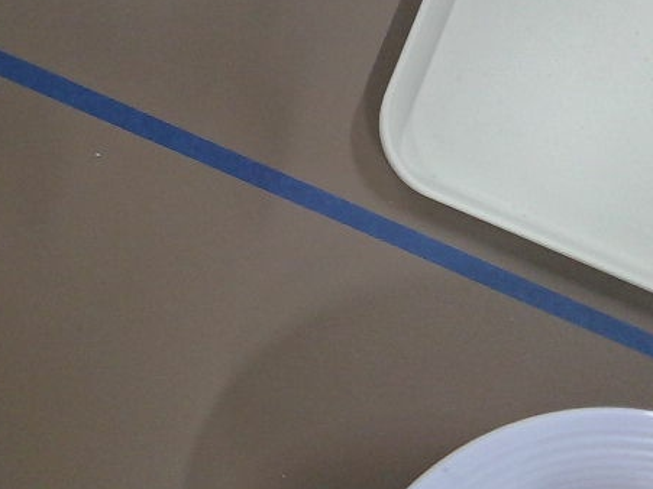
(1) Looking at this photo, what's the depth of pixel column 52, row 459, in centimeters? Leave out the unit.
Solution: 27.2
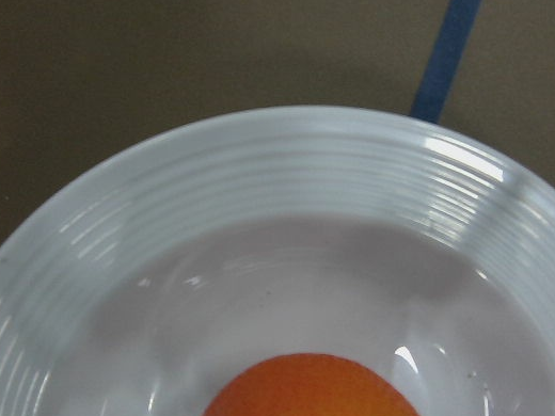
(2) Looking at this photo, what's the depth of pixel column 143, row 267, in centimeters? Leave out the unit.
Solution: 13.9
